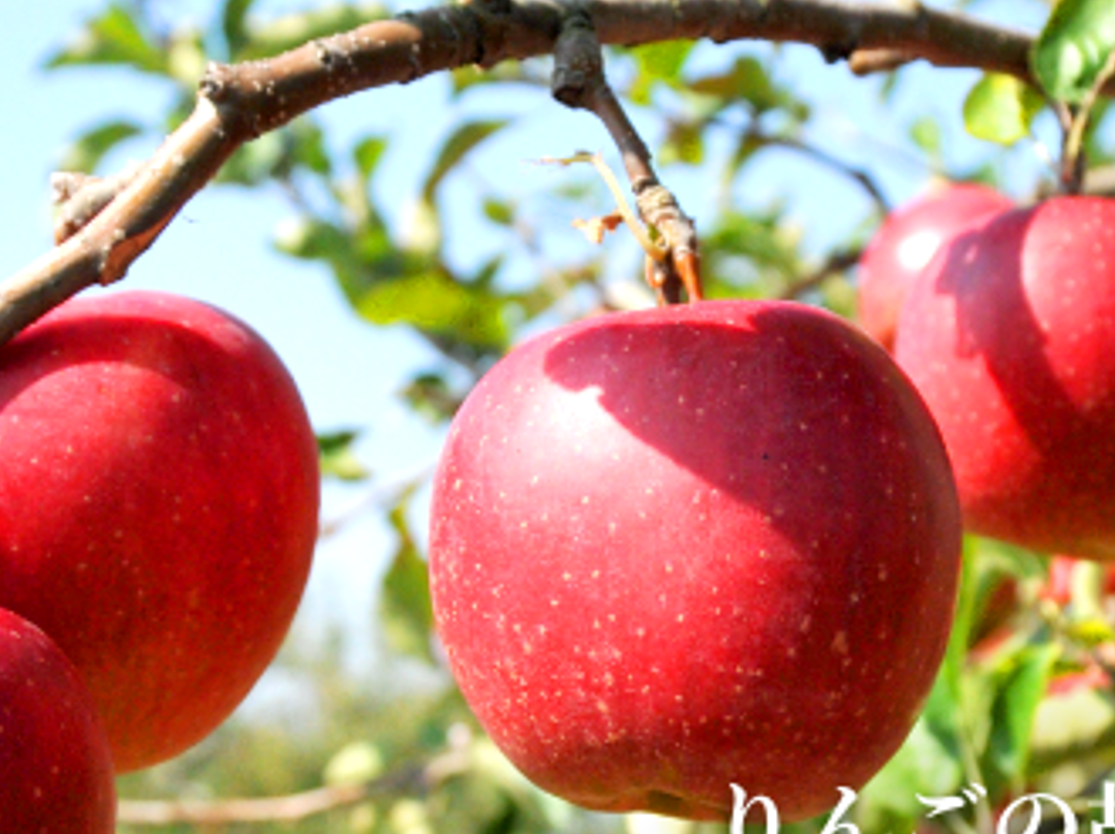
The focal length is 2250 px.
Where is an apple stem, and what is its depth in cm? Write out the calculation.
Location: (633, 150)
Opposite edges: (569, 11), (694, 302)
Size in the image = sqrt((694 - 569)^2 + (302 - 11)^2) = 317 px
Actual size ≈ 4.7 cm
Depth = focal length * actual size / size in the image = 2250 * 4.7 / 317 = 33.4 cm
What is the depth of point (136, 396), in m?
0.374
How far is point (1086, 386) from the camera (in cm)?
46.4
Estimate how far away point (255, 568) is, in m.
0.392
